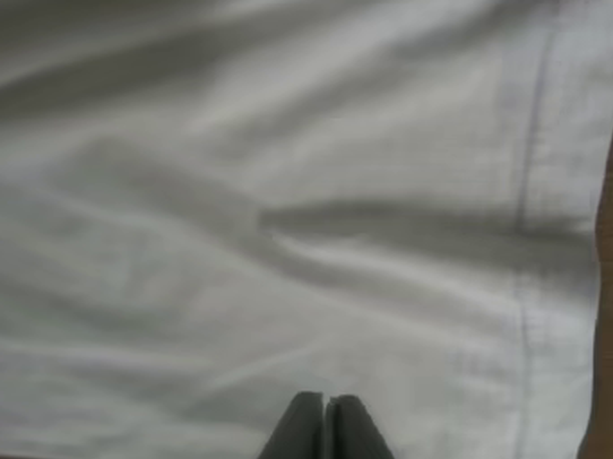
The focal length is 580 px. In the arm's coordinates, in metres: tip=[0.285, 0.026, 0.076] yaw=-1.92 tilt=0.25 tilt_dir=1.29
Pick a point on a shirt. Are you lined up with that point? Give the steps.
Shirt: at (205, 158)
Spot straight below the gripper: (399, 202)
Error right in the picture ≈ -0.061 m
Error up in the picture ≈ 0.007 m
Picture right, in the arm's axes = (cos(yaw), sin(yaw)) = (cos(-1.92), sin(-1.92)) = (-0.342, -0.940)
Picture up, in the arm's axes = (-sin(yaw), cos(yaw)) = (0.940, -0.342)
Move = error right × picture right + error up × picture up = -0.061 × (-0.342, -0.940) + 0.007 × (0.940, -0.342) = (0.027, 0.055) m
Goal = tip + move = (0.285, 0.026) + (0.027, 0.055) = (0.312, 0.081) m
Length of the move = √(0.027² + 0.055²) = 0.061 m
Lined up (within 0.02 m)? 0.061 ≥ 0.02, so no
